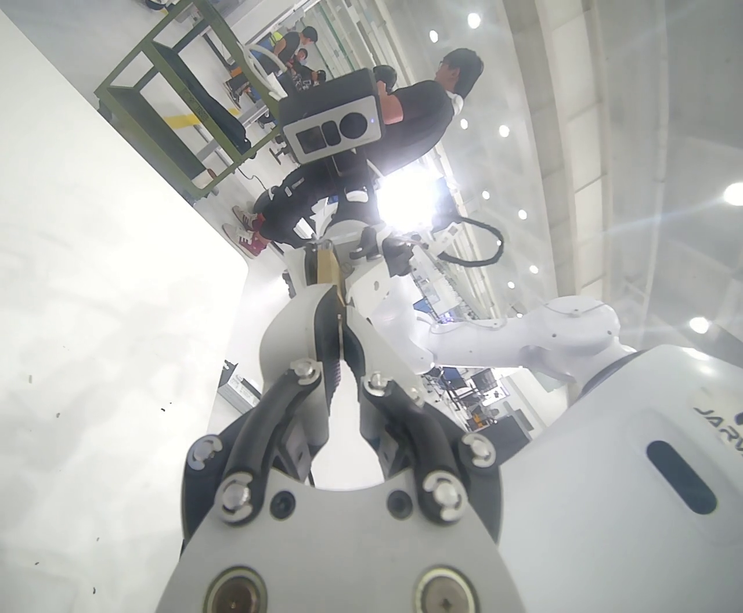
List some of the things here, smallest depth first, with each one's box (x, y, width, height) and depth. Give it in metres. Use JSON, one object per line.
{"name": "black camera device", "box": [279, 69, 105, 95], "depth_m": 0.171}
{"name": "green metal cart", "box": [95, 0, 185, 203], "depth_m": 1.285}
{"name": "red sneaker", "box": [222, 224, 45, 34], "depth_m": 2.024}
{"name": "red sneaker", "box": [232, 205, 33, 27], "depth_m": 2.099}

